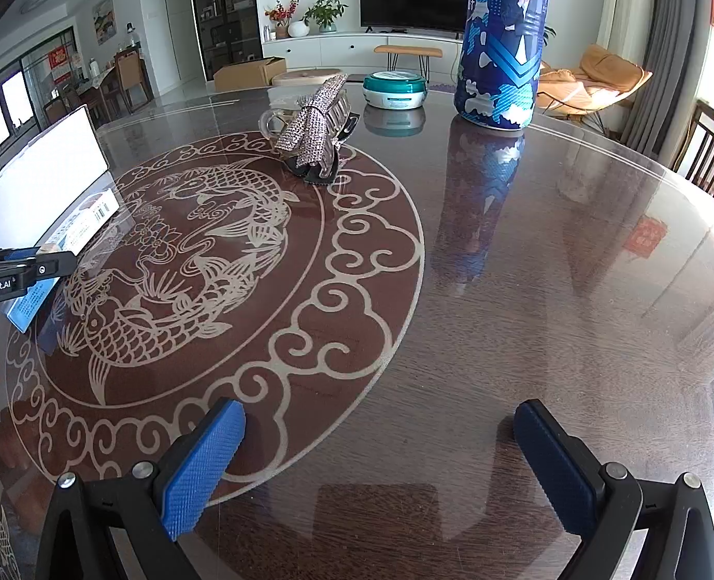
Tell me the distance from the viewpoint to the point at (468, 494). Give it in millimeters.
90 mm or so.
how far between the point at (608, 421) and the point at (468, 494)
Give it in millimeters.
Around 73 mm.
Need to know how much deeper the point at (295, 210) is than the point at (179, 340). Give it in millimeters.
57 mm farther.
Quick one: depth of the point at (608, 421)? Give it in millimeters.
98 mm, roughly.
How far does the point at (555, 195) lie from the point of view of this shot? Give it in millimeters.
About 203 mm from the camera.
